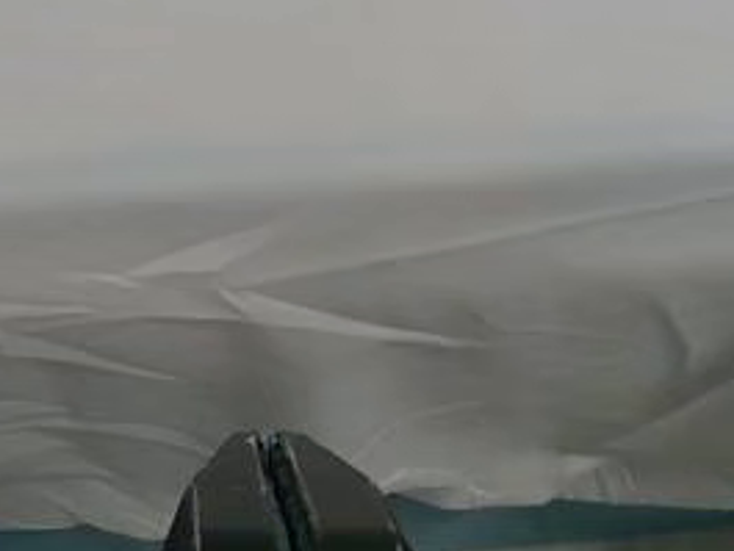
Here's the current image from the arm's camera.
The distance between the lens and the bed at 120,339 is 32.6 cm.
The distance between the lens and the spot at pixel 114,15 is 32.0 cm.
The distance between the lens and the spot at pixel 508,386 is 39.0 cm.
